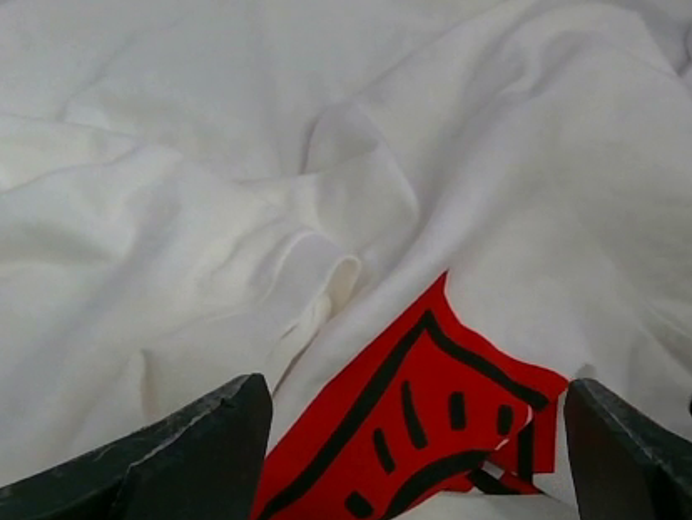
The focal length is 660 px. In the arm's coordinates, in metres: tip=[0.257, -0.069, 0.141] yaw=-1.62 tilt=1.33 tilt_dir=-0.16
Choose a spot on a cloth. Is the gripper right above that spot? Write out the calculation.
Cloth: at (211, 156)
Spot straight below the gripper: (318, 459)
Offset right in the image: about -0.050 m
Offset up in the image: about 0.137 m
Image right, in the arm's axes = (cos(yaw), sin(yaw)) = (cos(-1.62), sin(-1.62)) = (-0.049, -0.999)
Image up, in the arm's axes = (-sin(yaw), cos(yaw)) = (0.999, -0.049)
Move = offset right * image right + offset up * image up = -0.050 * (-0.049, -0.999) + 0.137 * (0.999, -0.049) = (0.139, 0.043) m
New position = tip + move = (0.257, -0.069) + (0.139, 0.043) = (0.396, -0.026) m
Distance to move = sqrt(0.139^2 + 0.043^2) = 0.145 m
Lined up (within 0.02 m)? 0.145 >= 0.02, so no
